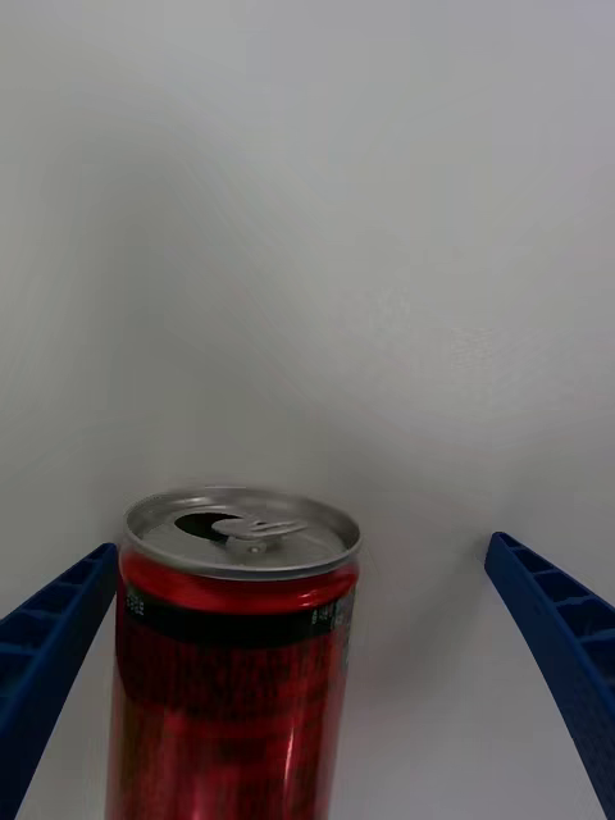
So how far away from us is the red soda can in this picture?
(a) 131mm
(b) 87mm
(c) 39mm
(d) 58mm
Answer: b
